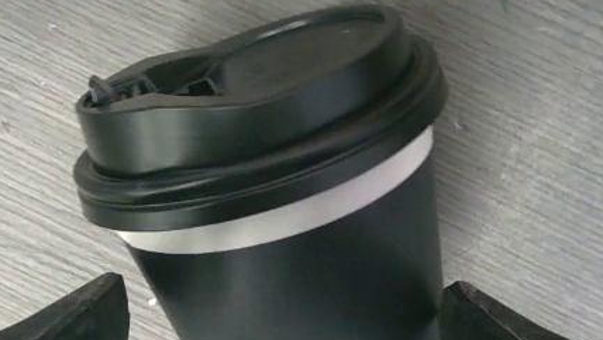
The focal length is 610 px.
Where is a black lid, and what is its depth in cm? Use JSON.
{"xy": [212, 122], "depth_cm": 11.3}
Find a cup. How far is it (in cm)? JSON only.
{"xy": [254, 171], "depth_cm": 11.3}
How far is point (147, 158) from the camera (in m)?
0.119
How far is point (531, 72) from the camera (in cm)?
17.9
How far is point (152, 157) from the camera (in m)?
0.118
